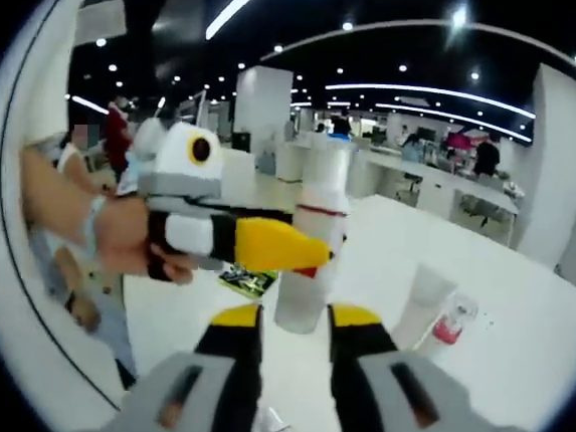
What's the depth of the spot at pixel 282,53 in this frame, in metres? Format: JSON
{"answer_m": 3.49}
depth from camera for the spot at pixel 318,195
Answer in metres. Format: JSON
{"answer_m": 0.11}
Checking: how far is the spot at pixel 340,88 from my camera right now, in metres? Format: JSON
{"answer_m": 5.02}
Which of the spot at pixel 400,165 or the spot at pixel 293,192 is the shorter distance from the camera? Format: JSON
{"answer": "spot at pixel 400,165"}
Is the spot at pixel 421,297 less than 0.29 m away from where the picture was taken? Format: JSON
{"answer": true}
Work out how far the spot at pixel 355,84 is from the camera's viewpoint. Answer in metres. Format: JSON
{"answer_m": 4.73}
